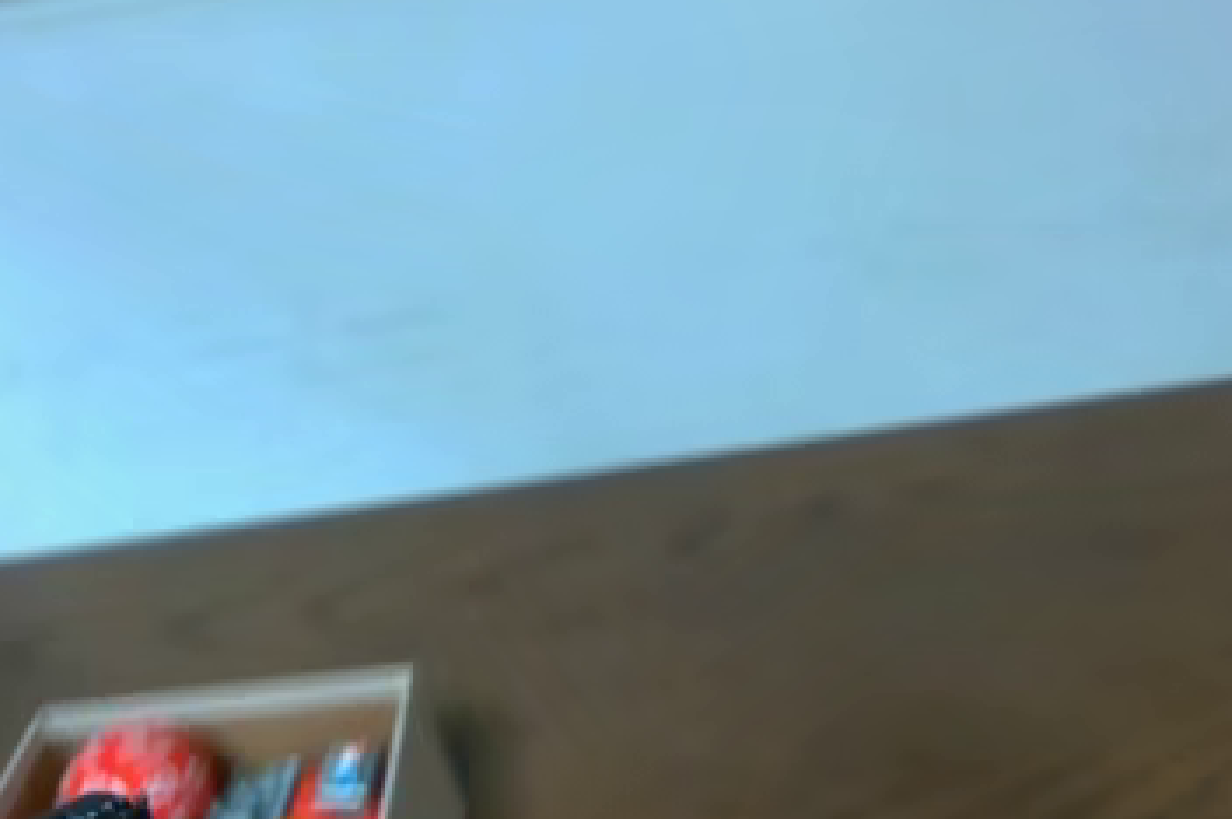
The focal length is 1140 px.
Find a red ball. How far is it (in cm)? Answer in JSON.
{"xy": [145, 761], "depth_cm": 51.1}
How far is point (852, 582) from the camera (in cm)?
68.8
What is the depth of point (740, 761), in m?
0.591
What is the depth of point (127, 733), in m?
0.521
